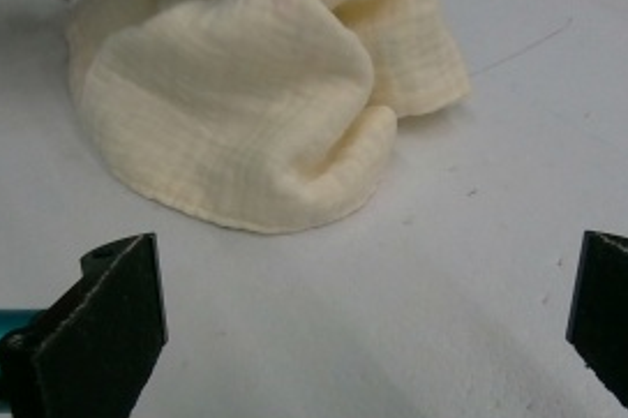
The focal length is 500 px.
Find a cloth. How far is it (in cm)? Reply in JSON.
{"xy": [227, 112], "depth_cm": 18.5}
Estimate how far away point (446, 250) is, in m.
0.180
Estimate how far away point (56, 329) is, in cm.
6.6
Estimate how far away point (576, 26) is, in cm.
29.9
